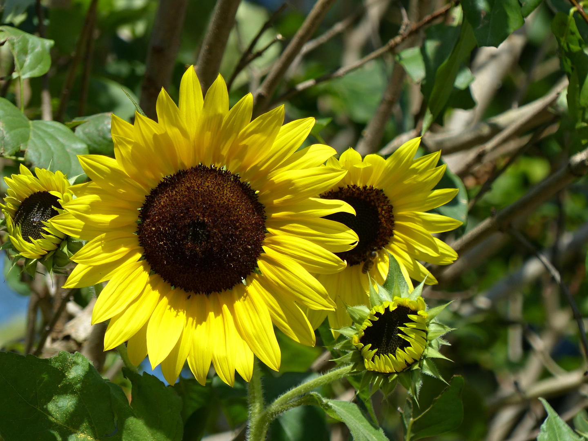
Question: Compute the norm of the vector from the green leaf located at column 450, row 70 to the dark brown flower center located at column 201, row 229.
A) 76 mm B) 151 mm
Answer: B

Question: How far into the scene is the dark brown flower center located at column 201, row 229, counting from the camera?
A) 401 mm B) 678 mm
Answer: A

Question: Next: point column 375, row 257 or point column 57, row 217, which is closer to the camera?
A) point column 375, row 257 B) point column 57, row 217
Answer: B

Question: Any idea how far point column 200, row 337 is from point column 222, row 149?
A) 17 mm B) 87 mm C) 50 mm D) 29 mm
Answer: B

